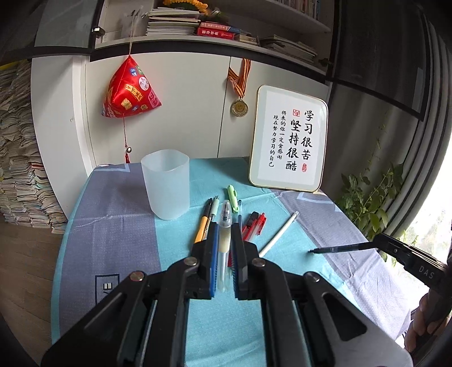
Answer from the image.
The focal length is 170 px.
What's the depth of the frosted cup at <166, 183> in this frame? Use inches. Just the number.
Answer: 9.1
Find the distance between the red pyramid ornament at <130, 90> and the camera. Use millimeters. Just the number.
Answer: 357
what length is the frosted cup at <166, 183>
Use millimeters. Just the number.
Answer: 117
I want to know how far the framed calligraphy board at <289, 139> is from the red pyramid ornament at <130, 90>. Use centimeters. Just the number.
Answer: 42.6
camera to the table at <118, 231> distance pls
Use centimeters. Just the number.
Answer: 23.5
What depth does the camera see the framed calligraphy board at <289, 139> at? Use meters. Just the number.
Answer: 0.376
